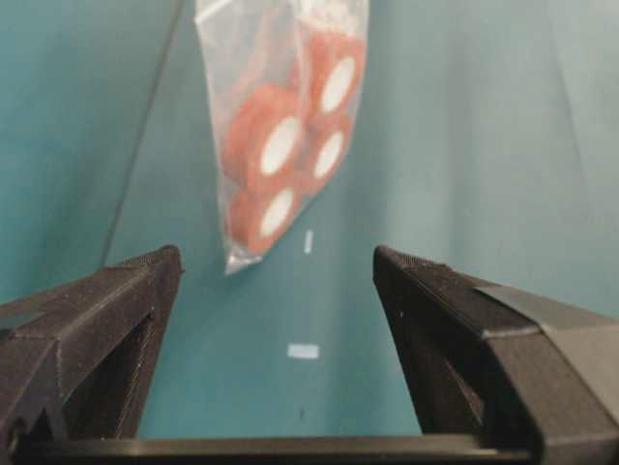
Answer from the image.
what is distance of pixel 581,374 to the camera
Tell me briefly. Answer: Relative to the camera, pixel 581,374 sits at a depth of 7.5 centimetres.
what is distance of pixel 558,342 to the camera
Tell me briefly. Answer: Relative to the camera, pixel 558,342 sits at a depth of 8.1 centimetres.
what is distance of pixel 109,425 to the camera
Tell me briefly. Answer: Relative to the camera, pixel 109,425 sits at a depth of 11.5 centimetres.
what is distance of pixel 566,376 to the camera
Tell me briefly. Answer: Relative to the camera, pixel 566,376 sits at a depth of 7.6 centimetres.
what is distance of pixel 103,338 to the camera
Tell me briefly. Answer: Relative to the camera, pixel 103,338 sits at a depth of 9.9 centimetres.
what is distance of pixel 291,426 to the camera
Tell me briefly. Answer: Relative to the camera, pixel 291,426 sits at a depth of 22.7 centimetres.
